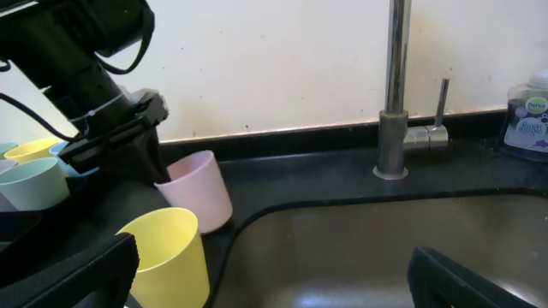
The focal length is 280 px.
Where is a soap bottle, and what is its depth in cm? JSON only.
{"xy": [524, 137], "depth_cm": 39.0}
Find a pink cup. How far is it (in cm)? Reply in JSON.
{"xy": [194, 192], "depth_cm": 30.1}
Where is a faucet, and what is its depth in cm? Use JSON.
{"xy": [400, 138], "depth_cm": 37.3}
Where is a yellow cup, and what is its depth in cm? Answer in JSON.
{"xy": [31, 151], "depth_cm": 53.7}
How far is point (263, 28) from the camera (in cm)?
44.5
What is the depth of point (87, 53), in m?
0.239
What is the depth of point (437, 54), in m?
0.439
